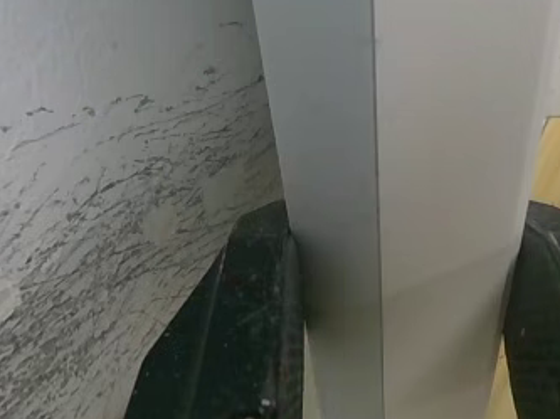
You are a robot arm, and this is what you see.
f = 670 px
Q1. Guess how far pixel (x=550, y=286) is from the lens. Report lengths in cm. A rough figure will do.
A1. 7

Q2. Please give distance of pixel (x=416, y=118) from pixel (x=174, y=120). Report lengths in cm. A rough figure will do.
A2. 4

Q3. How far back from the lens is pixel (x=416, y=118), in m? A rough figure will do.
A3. 0.07

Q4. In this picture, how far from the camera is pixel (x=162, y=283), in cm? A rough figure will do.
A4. 11

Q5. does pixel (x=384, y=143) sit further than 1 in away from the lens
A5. Yes.

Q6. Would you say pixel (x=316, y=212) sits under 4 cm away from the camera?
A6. No.

